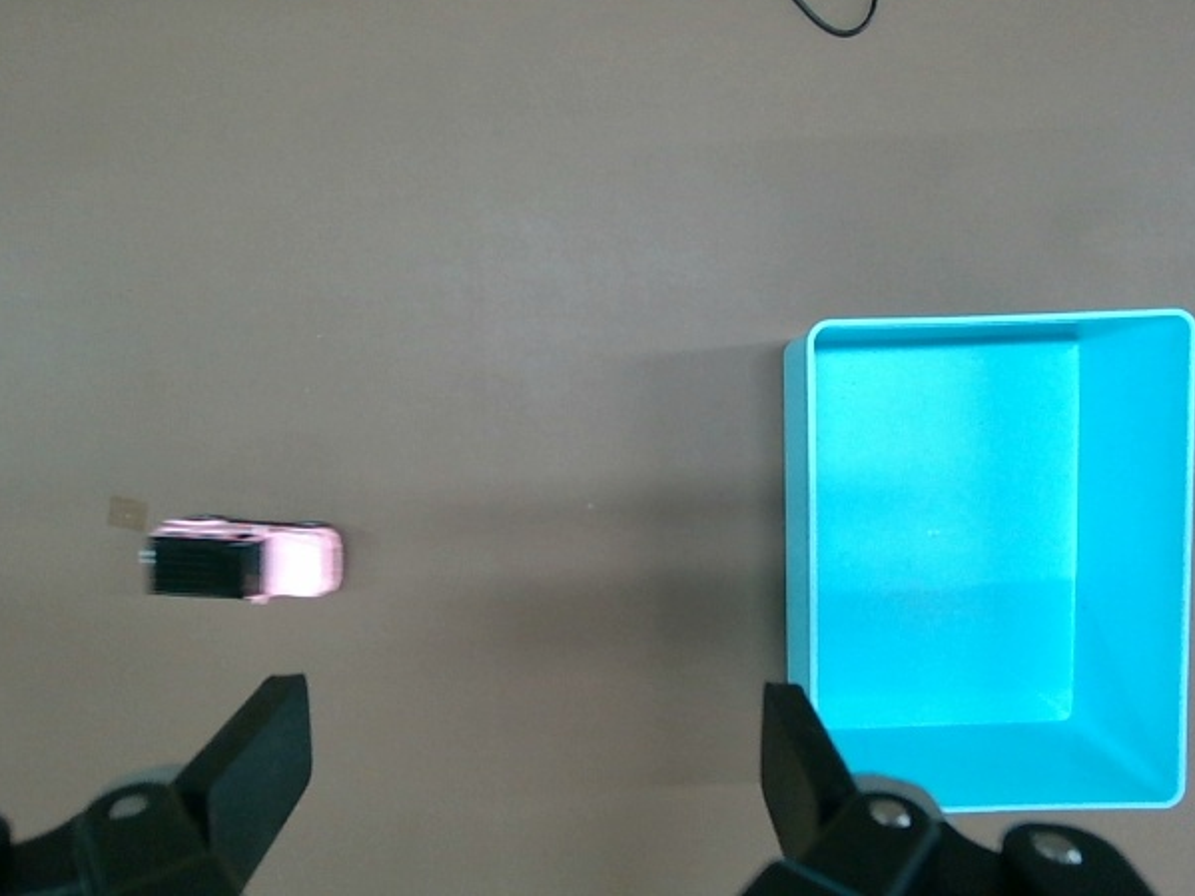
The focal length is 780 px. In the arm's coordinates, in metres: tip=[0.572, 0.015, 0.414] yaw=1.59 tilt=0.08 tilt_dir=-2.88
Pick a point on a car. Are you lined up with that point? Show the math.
Car: at (258, 561)
Spot straight below the gripper: (584, 477)
Error right in the picture ~ -0.225 m
Error up in the picture ~ -0.050 m
Picture right, in the arm's axes = (cos(yaw), sin(yaw)) = (cos(1.59), sin(1.59)) = (-0.019, 1.000)
Picture up, in the arm's axes = (-sin(yaw), cos(yaw)) = (-1.000, -0.019)
Move = error right * picture right + error up * picture up = -0.225 * (-0.019, 1.000) + (-0.050) * (-1.000, -0.019) = (0.054, -0.224) m
Goal = tip + move = (0.572, 0.015) + (0.054, -0.224) = (0.626, -0.209) m
Length of the move = sqrt(0.054**2 + (-0.224)**2) = 0.230 m
Lined up (within 0.02 m)? 0.230 >= 0.02, so no
